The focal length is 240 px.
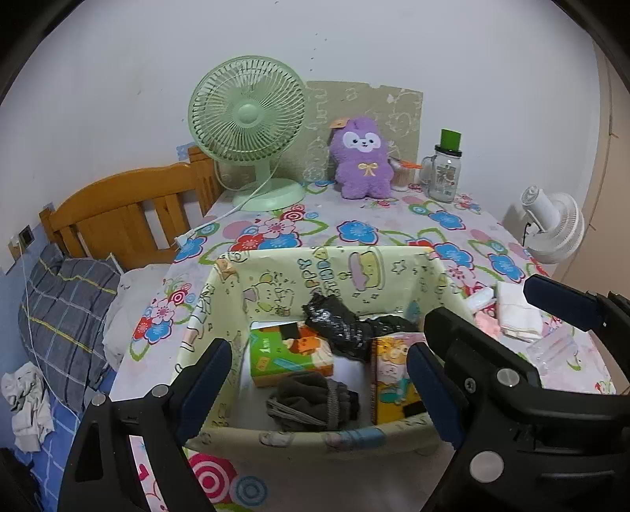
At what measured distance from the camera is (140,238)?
2.229ft

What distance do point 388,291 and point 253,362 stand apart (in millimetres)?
145

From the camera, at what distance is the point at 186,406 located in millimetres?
63

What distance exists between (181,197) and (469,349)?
78.1 cm

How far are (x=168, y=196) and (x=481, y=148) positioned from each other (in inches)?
39.49

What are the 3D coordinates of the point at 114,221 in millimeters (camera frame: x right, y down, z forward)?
(-717, -192, 616)

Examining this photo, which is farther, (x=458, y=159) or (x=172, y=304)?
(x=458, y=159)

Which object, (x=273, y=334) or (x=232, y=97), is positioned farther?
(x=232, y=97)

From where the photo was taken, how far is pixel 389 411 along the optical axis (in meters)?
0.156

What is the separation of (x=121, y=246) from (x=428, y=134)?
3.632ft

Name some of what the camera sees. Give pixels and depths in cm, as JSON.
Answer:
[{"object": "crumpled black bag", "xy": [339, 329], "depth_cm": 20.4}, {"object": "pale green fabric bin", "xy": [327, 272], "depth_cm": 22.0}, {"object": "green tissue pack", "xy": [289, 355], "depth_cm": 20.4}]

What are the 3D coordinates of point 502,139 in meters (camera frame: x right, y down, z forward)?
(0.630, -0.463, 0.543)

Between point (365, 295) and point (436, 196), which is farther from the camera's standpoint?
point (436, 196)

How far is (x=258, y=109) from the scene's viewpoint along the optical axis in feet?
1.090

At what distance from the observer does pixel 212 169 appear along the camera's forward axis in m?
0.568

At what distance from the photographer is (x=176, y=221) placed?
2.170 ft

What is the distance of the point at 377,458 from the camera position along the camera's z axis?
15.6 centimetres

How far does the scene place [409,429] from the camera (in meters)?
0.094
